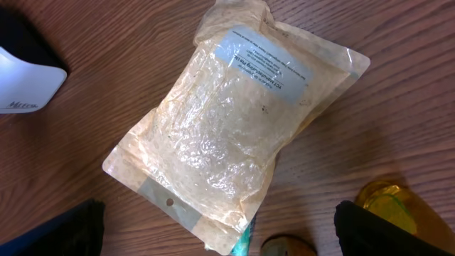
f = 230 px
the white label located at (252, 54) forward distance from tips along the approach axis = 0.119 m
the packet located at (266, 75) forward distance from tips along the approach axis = 0.116 m
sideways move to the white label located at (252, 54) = Right by 0.020 m
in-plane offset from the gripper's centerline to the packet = Right by 0.032 m and up by 0.032 m
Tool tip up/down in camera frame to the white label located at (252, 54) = Up
